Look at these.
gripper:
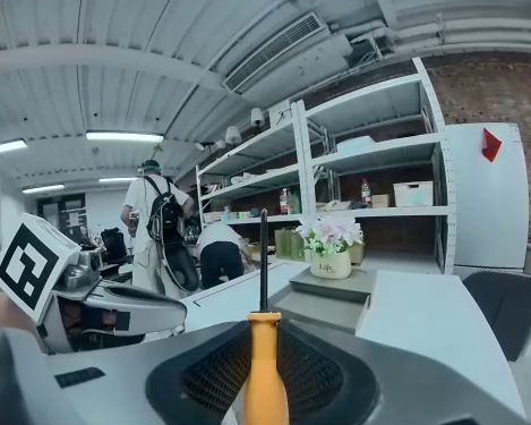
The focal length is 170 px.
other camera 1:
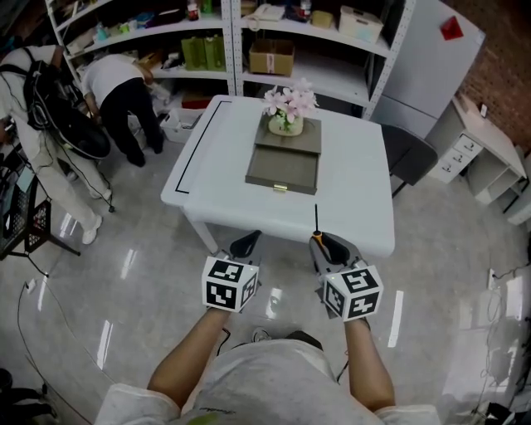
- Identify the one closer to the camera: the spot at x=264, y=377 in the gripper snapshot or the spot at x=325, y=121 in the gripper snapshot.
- the spot at x=264, y=377 in the gripper snapshot
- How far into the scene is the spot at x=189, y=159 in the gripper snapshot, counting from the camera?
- approx. 4.34 m
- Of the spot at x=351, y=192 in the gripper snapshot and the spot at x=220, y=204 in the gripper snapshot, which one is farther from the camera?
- the spot at x=220, y=204 in the gripper snapshot
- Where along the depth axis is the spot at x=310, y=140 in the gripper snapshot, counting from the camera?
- approx. 1.91 m
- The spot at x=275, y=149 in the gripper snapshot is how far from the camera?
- approx. 2.09 m
